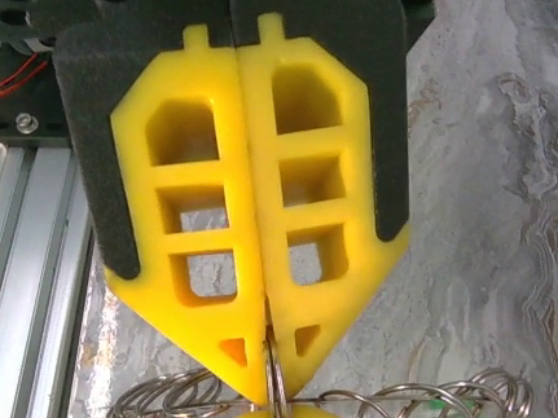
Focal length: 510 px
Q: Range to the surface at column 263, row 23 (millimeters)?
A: 78 mm
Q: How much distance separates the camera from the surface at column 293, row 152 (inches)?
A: 3 in
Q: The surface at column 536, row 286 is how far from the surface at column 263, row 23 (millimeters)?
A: 269 mm
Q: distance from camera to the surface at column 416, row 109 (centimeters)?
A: 35 cm
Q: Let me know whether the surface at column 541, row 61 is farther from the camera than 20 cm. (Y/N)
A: Y
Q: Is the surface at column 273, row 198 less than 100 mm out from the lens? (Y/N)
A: Y
